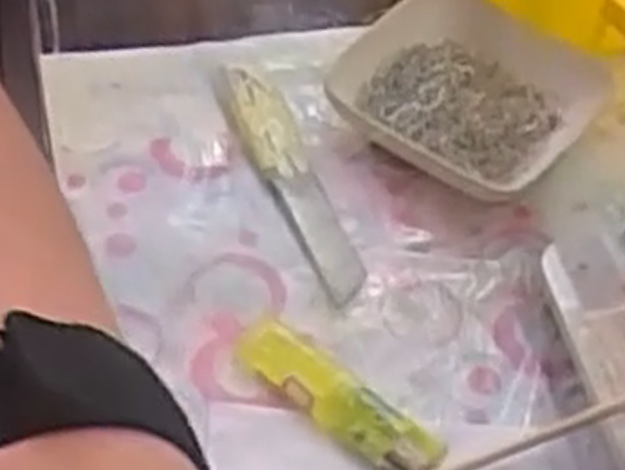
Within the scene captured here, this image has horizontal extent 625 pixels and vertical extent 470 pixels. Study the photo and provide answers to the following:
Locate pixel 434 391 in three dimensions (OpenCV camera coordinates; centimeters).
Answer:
(4.2, 5.4, 45.7)

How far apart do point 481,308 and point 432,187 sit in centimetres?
5.5

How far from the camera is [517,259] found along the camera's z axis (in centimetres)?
50.1

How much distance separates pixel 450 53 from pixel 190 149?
0.402ft

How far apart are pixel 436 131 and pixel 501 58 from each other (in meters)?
0.056

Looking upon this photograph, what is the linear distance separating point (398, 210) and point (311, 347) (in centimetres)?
7.9

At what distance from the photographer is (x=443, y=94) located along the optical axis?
0.535 metres

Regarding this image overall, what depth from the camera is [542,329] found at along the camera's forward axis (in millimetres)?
474

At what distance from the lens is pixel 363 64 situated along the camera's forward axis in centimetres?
55.0

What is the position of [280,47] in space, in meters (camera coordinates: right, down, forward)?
(-0.014, -0.083, 0.564)

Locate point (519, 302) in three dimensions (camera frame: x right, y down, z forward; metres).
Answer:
(0.076, 0.025, 0.485)

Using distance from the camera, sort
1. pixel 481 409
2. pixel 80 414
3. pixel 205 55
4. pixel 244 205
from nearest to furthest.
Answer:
pixel 80 414
pixel 481 409
pixel 244 205
pixel 205 55

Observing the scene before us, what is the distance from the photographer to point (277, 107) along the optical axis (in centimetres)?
52.5

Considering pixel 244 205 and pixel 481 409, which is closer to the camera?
pixel 481 409

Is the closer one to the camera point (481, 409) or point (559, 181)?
point (481, 409)

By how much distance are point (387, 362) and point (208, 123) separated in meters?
0.129

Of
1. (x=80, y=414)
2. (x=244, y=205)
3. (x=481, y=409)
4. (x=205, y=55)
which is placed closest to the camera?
(x=80, y=414)

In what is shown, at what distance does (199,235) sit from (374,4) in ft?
0.519

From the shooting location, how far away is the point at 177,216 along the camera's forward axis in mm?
492

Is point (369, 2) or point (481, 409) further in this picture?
point (369, 2)

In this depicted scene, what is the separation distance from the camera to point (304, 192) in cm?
50.6

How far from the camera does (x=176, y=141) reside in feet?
1.686

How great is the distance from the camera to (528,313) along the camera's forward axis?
0.480 meters
